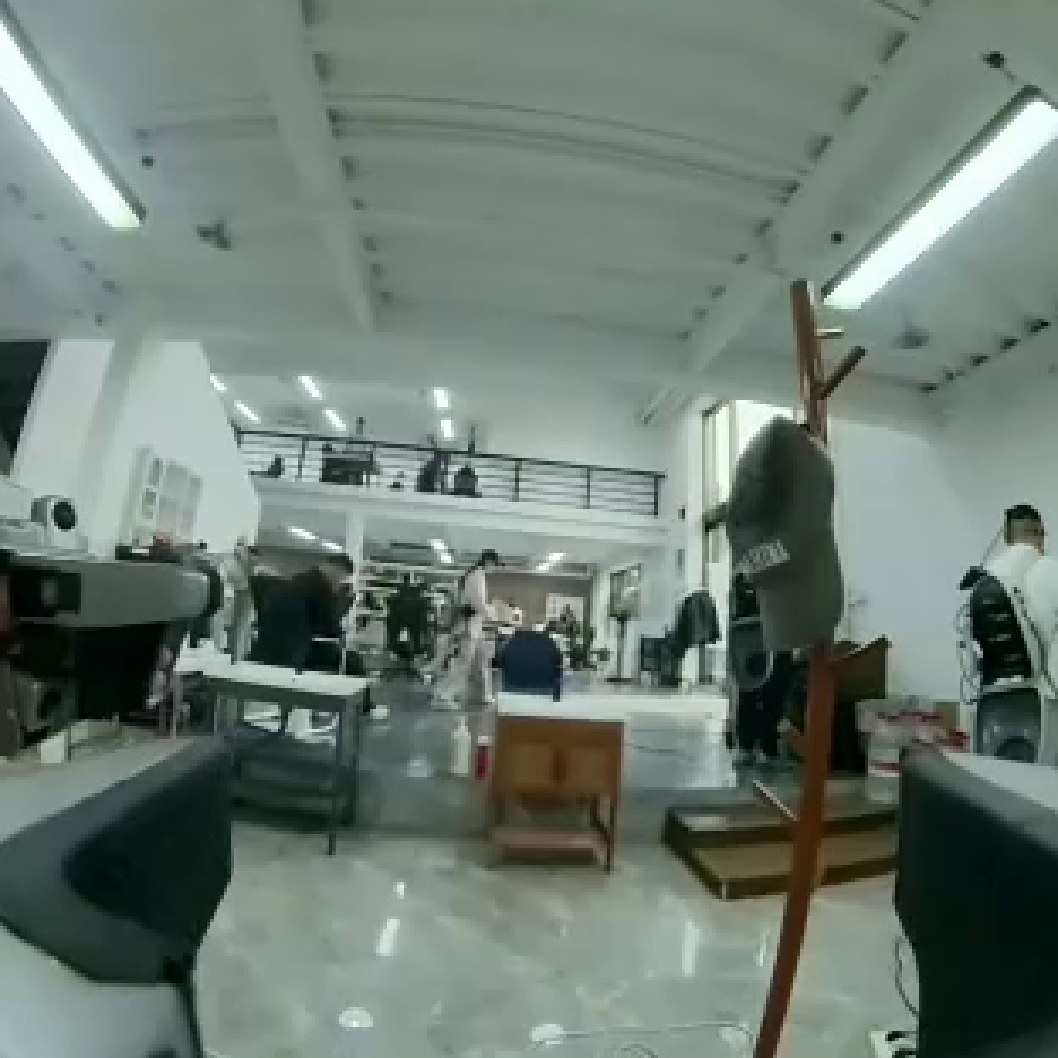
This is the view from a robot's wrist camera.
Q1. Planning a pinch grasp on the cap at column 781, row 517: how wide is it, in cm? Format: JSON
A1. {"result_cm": 12}

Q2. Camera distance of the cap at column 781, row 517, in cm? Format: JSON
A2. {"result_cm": 59}

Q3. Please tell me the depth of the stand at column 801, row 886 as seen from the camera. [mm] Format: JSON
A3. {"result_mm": 547}

